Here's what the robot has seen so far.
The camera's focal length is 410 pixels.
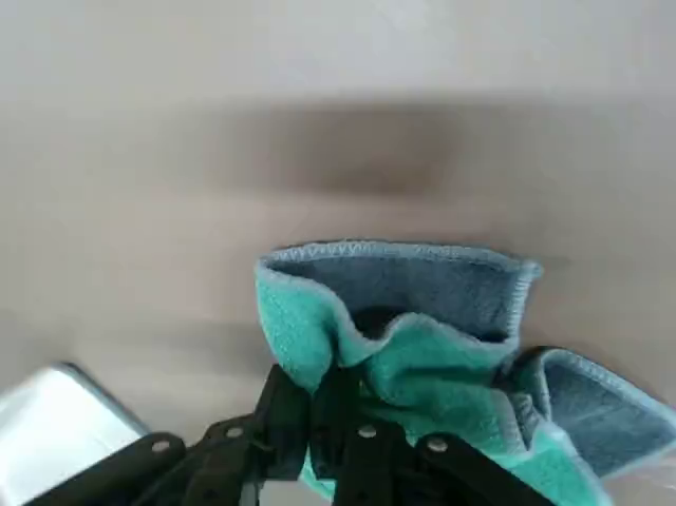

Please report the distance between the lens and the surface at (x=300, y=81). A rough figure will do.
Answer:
14 centimetres
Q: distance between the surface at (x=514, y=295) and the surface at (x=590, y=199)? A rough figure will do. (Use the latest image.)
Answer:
4 centimetres
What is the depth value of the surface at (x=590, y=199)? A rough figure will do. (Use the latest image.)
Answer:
14 centimetres
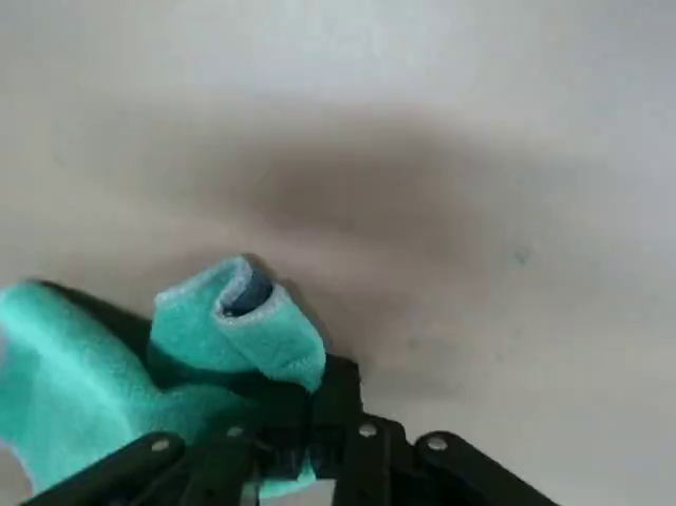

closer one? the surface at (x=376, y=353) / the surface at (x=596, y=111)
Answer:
The surface at (x=596, y=111)
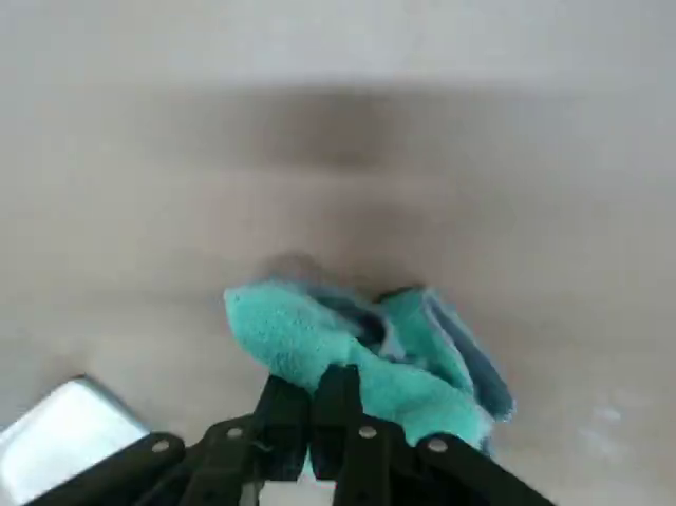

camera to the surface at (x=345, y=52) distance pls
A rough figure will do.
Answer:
16 centimetres
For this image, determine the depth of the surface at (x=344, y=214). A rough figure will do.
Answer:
19 centimetres
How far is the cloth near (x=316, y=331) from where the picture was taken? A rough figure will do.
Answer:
13 centimetres
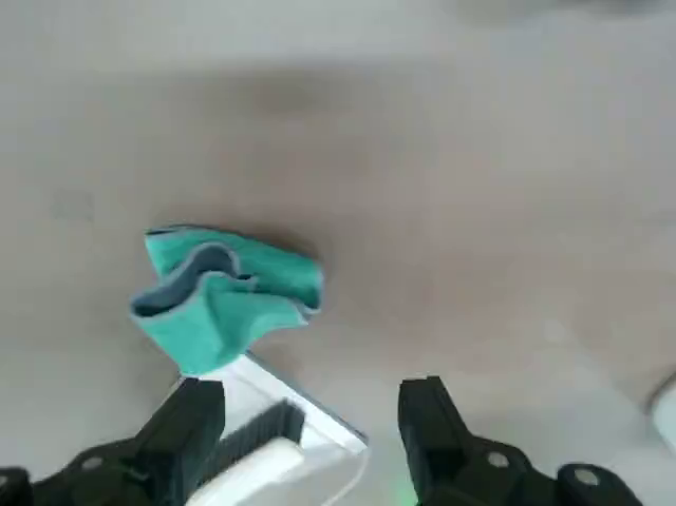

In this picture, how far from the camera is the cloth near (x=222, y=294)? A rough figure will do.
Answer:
29 centimetres
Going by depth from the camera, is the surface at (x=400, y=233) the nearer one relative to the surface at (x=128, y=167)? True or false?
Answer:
False
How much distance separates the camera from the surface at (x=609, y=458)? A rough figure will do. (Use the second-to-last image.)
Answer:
26 centimetres
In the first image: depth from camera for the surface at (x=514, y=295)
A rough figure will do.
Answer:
15 centimetres
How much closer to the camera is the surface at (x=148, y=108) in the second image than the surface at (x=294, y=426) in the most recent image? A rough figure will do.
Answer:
27 centimetres
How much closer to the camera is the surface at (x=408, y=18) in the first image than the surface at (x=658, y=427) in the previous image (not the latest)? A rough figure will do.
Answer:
12 centimetres
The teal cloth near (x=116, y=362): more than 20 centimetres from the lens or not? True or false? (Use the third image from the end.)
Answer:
False
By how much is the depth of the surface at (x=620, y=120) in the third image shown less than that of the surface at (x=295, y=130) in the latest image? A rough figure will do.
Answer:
12 centimetres
